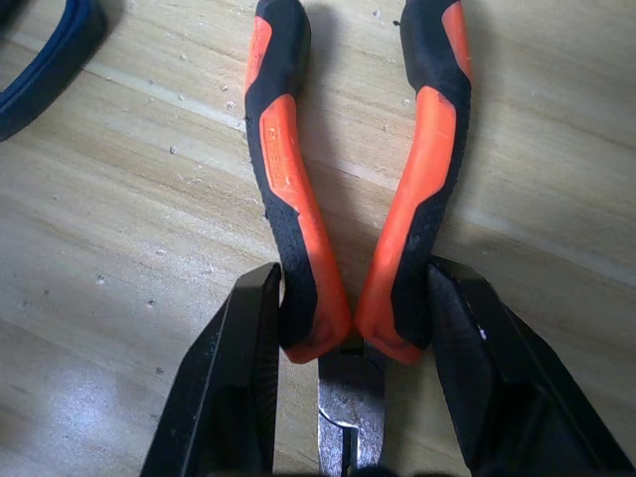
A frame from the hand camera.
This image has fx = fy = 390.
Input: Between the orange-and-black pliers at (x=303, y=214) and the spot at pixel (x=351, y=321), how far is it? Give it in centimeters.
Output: 2.8cm
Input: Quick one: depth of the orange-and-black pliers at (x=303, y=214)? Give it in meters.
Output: 0.092m
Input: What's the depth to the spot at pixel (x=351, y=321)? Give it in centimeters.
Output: 9.2cm
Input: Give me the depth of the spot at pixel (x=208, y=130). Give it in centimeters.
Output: 11.5cm
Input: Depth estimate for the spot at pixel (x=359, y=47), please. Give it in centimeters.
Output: 11.3cm
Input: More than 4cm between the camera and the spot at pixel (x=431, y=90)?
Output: yes
